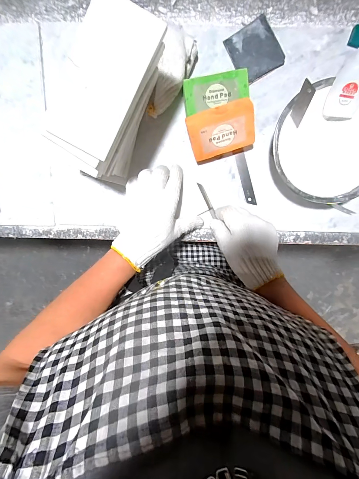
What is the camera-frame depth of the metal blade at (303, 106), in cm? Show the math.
Opposite edges: (311, 83), (292, 121)
Actual size across the view: about 5.6 cm
Size in pixels = sqrt((311 - 292)^2 + (121 - 83)^2) = 42 px
Focal length: about 250 px
Depth = focal length * actual size / size in pixels = 250 * 5.6 / 42 = 33.3 cm
